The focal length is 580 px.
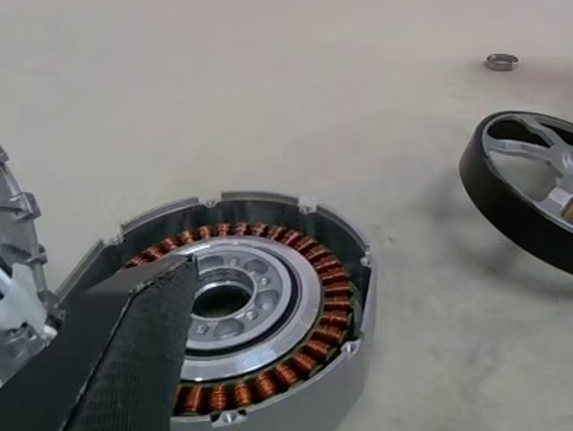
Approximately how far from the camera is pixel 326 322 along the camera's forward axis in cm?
14.8

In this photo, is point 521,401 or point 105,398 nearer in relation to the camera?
point 105,398

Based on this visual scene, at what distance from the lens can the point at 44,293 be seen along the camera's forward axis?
0.14 m

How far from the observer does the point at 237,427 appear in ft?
0.41

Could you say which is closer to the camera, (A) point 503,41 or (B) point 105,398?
(B) point 105,398

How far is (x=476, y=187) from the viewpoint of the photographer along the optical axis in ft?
0.61

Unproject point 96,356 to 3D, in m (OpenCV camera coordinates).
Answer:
(-0.021, 0.016, 0.065)

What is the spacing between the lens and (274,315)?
0.15m

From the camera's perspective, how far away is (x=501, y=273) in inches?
7.39

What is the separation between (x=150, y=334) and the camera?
0.08 metres

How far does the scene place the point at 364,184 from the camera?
0.789 ft

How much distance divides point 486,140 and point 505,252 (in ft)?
0.13

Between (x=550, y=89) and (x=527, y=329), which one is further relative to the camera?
(x=550, y=89)

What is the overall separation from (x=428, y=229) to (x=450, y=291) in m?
0.03

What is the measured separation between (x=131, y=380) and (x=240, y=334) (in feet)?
0.25

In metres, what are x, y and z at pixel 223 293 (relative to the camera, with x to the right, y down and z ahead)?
(-0.018, 0.022, 0.166)

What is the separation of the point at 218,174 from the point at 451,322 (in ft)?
0.42

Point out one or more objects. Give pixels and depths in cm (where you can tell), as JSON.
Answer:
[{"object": "housing", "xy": [242, 322], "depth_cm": 14.8}, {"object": "tiny metal ring", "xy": [501, 60]}]
